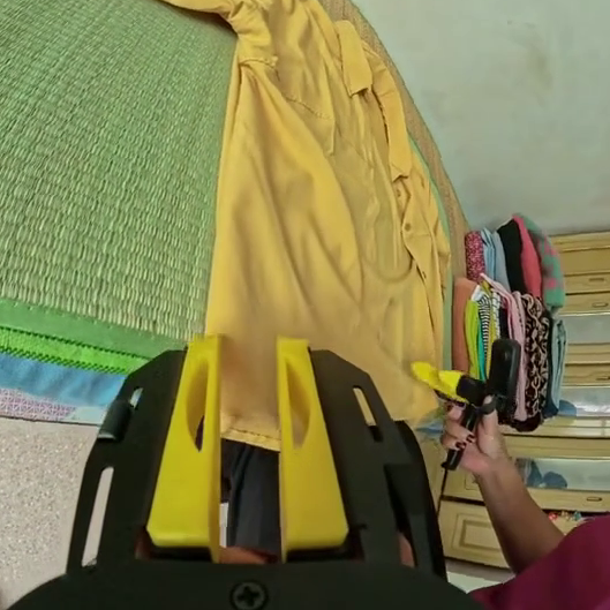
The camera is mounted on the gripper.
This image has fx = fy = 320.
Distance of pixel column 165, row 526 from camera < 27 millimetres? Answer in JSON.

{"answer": false}

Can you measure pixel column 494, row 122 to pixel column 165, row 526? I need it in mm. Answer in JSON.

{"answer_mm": 1388}

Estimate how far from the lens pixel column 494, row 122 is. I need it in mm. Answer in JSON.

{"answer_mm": 999}

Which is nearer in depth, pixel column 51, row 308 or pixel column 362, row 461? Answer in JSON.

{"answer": "pixel column 362, row 461"}

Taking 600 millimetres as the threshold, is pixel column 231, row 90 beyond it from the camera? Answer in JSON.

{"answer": false}

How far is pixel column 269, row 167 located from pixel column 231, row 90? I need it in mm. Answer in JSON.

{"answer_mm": 95}

